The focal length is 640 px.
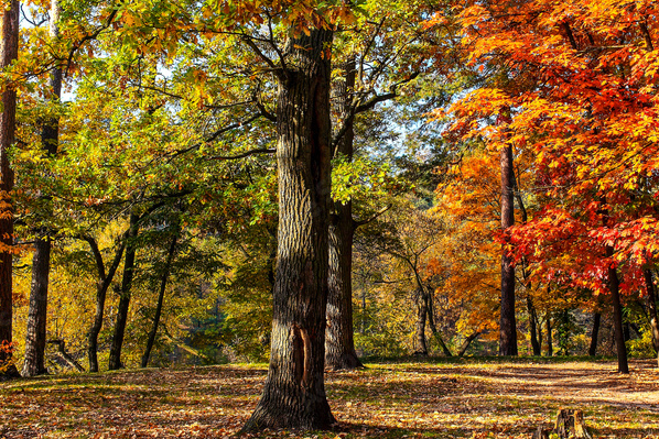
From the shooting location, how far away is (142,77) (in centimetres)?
1229

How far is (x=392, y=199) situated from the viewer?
70.0ft

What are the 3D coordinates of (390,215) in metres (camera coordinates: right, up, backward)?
(2.77, 0.21, -28.31)

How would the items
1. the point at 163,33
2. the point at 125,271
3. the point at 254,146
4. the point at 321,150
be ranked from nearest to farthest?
the point at 163,33 → the point at 321,150 → the point at 254,146 → the point at 125,271

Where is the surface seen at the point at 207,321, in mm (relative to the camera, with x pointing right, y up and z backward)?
(-9790, -8394, -54515)

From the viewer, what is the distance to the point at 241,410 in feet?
31.9

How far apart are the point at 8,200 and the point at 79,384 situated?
152 inches

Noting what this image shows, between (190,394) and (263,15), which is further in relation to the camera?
(190,394)

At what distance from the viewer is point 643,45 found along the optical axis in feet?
35.9

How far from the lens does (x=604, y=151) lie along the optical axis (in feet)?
31.1

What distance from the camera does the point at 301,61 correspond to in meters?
7.79

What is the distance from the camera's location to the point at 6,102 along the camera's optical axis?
1460 cm

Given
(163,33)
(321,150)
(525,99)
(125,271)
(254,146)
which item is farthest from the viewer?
(125,271)

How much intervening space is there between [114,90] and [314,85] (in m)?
5.86

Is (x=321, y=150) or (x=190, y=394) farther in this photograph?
(x=190, y=394)

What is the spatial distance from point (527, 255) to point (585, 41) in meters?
5.08

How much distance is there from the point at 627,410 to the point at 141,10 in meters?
8.95

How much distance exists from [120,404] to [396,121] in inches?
501

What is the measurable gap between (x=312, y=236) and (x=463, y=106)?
511 centimetres

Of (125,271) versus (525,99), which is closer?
(525,99)

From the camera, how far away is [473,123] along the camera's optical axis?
51.0 ft

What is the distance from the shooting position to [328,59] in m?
7.97

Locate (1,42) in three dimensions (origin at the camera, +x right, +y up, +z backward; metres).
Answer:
(-6.94, 3.82, -14.65)
